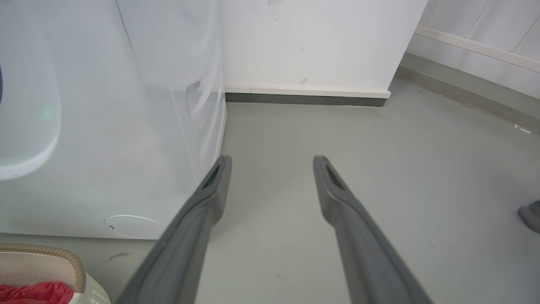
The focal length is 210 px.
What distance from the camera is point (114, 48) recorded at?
0.167 metres

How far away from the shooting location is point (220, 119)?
2.149 feet

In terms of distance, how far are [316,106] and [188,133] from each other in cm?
68.4

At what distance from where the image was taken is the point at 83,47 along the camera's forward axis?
6.50 inches

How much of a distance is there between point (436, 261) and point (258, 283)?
1.326 ft

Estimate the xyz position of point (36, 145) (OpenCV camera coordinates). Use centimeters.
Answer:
(-30.7, -0.5, 26.1)

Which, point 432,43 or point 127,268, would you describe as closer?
point 127,268

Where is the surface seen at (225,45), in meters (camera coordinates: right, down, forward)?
(-0.158, -0.373, 0.747)

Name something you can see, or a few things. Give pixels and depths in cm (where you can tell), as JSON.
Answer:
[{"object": "white wall", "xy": [316, 42], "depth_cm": 74.4}, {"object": "grey shoe", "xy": [530, 214]}]

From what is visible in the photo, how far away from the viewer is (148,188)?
30.5 cm

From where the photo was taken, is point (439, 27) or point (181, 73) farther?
point (439, 27)

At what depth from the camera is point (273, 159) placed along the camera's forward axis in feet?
2.198

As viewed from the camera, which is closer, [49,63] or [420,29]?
[49,63]

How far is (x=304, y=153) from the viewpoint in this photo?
0.694 meters

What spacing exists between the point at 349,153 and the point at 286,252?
40.1 cm

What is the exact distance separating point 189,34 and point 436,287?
68.1cm

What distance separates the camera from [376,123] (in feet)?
2.760

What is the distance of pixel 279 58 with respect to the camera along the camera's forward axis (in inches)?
30.84
